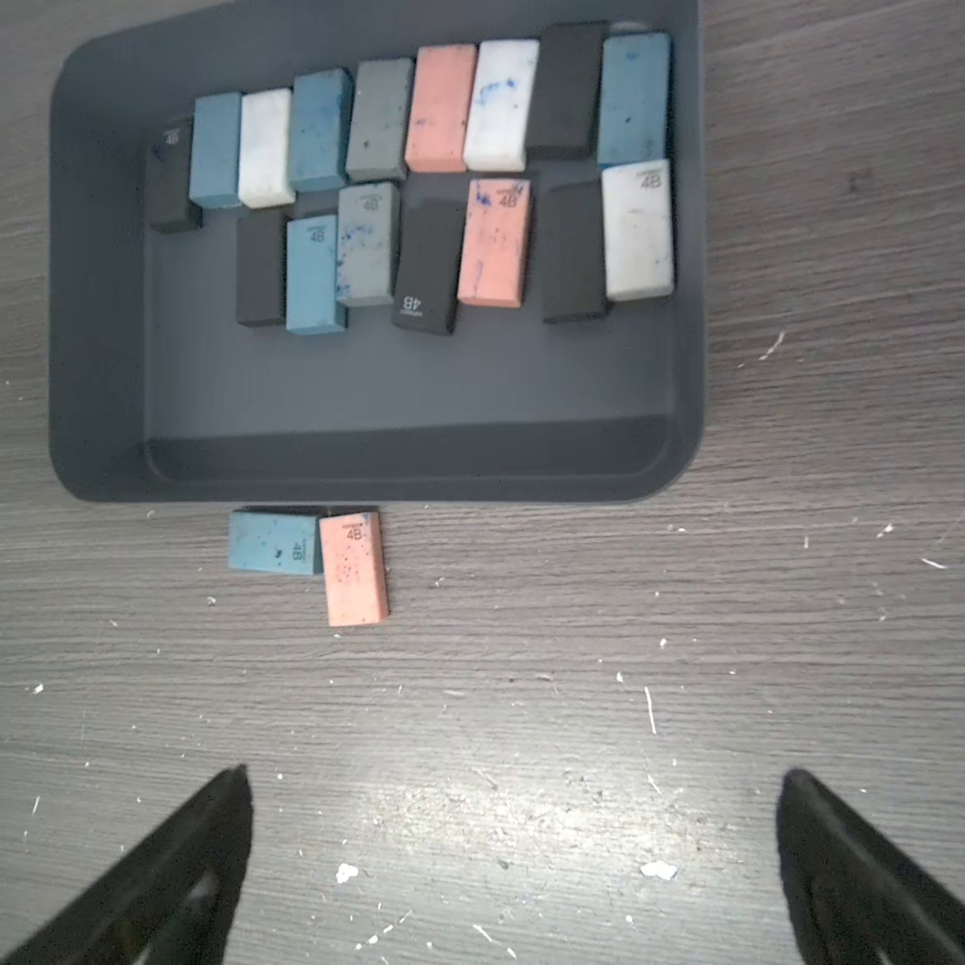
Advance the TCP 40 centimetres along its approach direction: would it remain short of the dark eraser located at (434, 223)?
nope
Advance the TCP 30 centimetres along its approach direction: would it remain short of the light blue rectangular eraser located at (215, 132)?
nope
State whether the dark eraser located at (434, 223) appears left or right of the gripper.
left
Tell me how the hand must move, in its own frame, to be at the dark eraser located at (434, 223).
4.0 centimetres left; 7.9 centimetres up; 18.1 centimetres forward
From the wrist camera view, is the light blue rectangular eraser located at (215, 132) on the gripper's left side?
yep
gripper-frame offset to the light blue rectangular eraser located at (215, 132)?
14.5 centimetres left; 11.2 centimetres up; 22.6 centimetres forward
